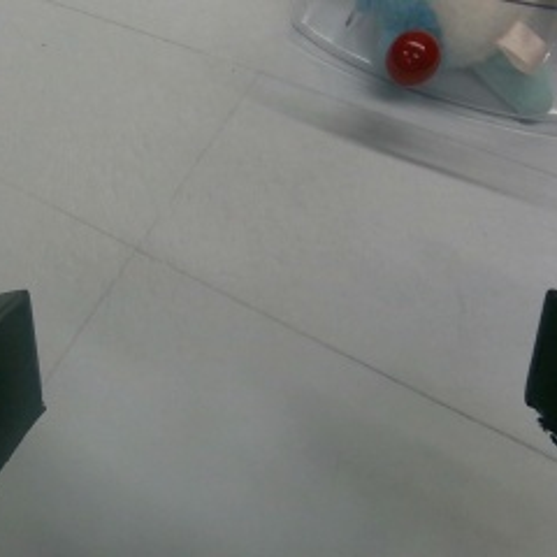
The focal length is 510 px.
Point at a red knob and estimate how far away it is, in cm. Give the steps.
Pixel: (416, 52)
Edges: (413, 31), (413, 84)
Span in the image = 84 - 31 = 53 px
Physical span ≈ 1.6 cm
Distance from the camera = focal length * physical span / span in the image = 510 * 1.6 / 53 = 15.4 cm
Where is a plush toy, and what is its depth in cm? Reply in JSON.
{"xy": [474, 35], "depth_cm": 16.9}
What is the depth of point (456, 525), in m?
0.14
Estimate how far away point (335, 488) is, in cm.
14.6
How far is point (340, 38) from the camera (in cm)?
21.1
